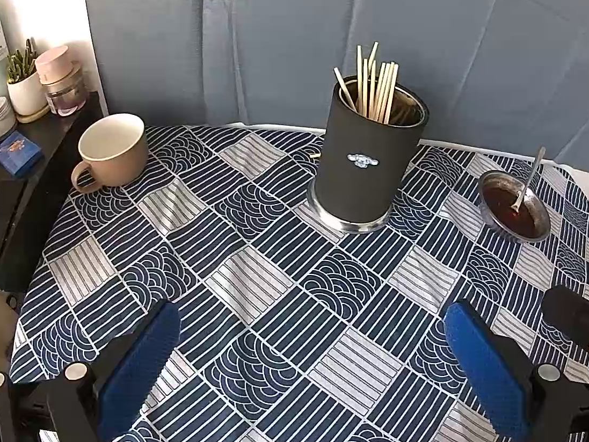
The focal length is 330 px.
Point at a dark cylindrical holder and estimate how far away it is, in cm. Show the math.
Position in the image: (366, 156)
Endpoints: (322, 146), (406, 167)
Size in pixels = sqrt((406 - 322)**2 + (167 - 146)**2) = 87 px
True size ~ 9.7 cm
Depth = focal length * true size / size in pixels = 330 * 9.7 / 87 = 36.8 cm
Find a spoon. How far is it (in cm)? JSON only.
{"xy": [516, 207], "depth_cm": 47.5}
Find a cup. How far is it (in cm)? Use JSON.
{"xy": [110, 168], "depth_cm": 36.7}
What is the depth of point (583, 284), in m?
0.404
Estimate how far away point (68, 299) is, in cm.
29.5
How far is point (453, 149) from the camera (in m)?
0.575
